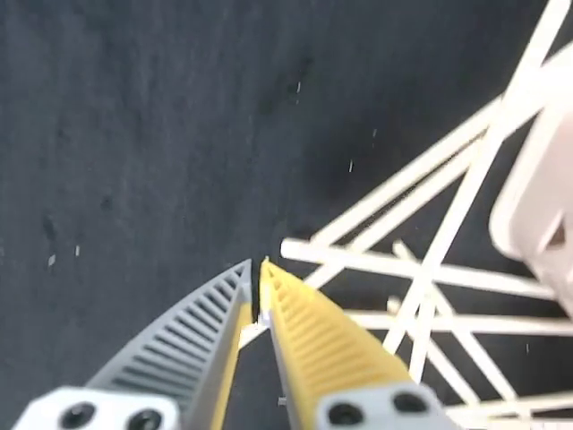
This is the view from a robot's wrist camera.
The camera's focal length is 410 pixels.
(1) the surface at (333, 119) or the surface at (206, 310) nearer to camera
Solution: The surface at (206, 310)
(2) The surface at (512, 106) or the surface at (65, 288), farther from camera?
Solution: The surface at (65, 288)
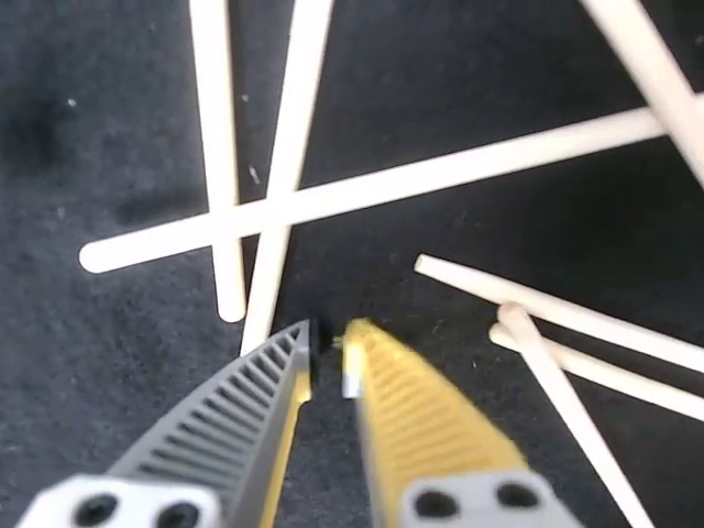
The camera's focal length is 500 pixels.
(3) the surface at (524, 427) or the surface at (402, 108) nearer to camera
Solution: The surface at (402, 108)
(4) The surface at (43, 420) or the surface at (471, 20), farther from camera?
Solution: The surface at (43, 420)
